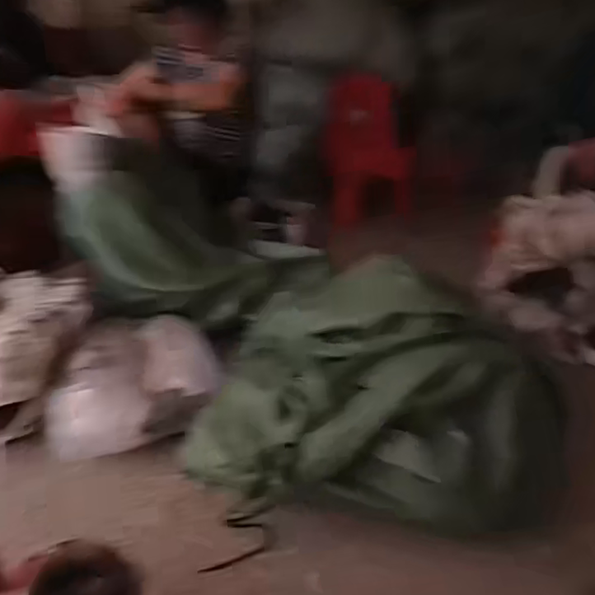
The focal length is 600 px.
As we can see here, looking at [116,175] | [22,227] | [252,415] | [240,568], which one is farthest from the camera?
[22,227]

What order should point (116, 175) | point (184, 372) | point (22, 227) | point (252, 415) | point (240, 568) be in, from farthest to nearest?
point (22, 227)
point (116, 175)
point (184, 372)
point (252, 415)
point (240, 568)

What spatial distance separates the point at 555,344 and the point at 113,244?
4.184 ft

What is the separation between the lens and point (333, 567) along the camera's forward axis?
1011 millimetres

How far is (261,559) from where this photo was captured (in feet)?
3.423

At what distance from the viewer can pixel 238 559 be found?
1.044 meters

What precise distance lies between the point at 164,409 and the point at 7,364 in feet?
1.037

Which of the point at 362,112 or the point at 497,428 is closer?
the point at 497,428

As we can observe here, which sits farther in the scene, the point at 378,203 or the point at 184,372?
the point at 378,203

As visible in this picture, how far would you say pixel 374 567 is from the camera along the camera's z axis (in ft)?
3.308

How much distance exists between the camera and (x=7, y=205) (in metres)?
2.026

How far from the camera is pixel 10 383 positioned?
1184 millimetres

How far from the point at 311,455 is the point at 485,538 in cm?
34.3

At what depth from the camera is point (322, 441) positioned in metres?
1.023

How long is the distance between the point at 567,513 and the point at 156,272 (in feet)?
3.725

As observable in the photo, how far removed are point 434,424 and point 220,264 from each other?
863mm

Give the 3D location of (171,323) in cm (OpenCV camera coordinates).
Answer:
(-30.3, 6.3, 145.6)

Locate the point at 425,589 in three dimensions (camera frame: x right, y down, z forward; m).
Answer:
(0.207, 0.472, 0.975)

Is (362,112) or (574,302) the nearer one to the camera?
(574,302)

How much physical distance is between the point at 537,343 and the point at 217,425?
42.18 inches

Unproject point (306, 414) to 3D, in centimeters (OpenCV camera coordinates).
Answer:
(1.6, 20.1, 103.8)

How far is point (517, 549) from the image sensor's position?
1.037m

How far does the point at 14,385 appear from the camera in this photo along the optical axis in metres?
1.190
